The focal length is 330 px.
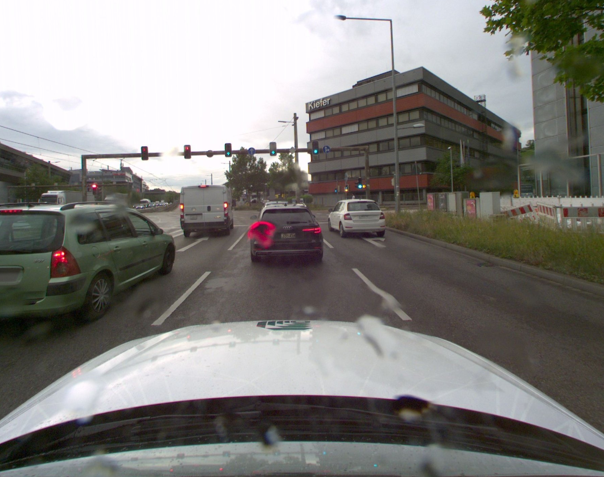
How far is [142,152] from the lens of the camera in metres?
23.4

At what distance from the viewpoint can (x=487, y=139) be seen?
224 feet

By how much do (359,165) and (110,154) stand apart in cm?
4106

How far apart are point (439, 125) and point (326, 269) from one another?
5260 centimetres

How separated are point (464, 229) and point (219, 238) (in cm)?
871

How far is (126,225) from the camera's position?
17.2 feet

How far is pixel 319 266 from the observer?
7.54 meters

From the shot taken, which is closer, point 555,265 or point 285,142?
point 555,265

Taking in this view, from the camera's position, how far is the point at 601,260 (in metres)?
6.26

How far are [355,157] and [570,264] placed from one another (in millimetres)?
51971

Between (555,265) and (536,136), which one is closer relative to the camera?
(555,265)

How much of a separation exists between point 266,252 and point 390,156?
4877cm

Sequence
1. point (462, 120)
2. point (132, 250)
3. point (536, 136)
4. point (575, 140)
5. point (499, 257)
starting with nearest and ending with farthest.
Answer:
1. point (132, 250)
2. point (499, 257)
3. point (575, 140)
4. point (536, 136)
5. point (462, 120)

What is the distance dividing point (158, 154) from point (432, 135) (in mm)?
41837

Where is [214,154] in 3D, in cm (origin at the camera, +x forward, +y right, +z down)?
(2424, -685, -642)

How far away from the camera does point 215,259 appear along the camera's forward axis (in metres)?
8.26

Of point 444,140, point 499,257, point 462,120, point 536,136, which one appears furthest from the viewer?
point 462,120

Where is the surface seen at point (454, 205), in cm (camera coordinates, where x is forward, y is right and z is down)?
(1581, 706, -159)

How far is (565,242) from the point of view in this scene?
24.4 feet

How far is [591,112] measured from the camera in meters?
20.1

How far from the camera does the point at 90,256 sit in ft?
13.1

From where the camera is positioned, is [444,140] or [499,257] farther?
[444,140]

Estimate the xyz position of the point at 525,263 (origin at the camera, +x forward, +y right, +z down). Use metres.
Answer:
(7.08, 4.47, 0.46)
